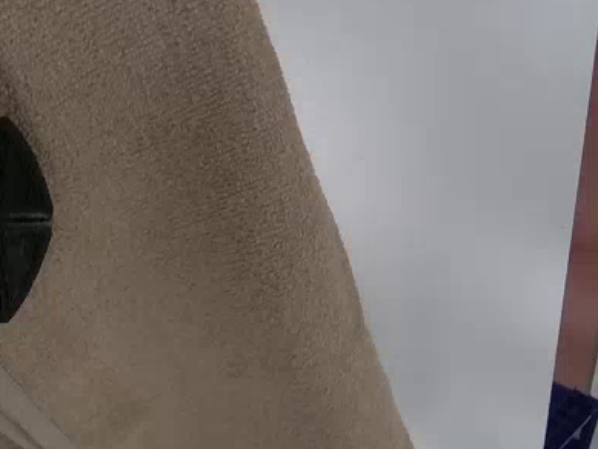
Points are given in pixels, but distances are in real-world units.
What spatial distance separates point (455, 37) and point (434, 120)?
51 mm

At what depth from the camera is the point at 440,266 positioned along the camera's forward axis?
1.495ft

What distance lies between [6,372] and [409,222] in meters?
0.263

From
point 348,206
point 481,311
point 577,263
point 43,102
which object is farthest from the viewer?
point 577,263

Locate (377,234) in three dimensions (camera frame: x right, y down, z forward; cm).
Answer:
(4.9, 0.6, 38.5)

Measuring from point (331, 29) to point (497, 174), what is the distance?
22.2cm

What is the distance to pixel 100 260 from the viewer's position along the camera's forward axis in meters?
0.243

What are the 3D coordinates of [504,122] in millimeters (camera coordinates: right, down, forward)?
(147, -73, 442)

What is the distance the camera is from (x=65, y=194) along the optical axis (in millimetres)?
223

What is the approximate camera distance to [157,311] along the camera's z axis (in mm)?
269

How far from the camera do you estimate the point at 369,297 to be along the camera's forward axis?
0.406m

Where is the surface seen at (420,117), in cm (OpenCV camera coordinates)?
(7.3, -6.5, 37.2)

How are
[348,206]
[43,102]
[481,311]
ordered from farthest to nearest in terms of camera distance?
[481,311], [348,206], [43,102]

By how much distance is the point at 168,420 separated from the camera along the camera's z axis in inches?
11.70

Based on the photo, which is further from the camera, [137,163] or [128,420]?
[128,420]

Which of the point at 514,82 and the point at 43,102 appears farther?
the point at 514,82

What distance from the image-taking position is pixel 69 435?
26.2cm

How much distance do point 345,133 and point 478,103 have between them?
0.422 ft

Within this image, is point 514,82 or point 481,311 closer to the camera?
point 514,82

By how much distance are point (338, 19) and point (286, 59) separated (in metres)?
0.037

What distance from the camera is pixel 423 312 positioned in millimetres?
465

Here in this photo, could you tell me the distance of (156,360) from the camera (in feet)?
0.916

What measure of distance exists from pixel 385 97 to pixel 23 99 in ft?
0.664
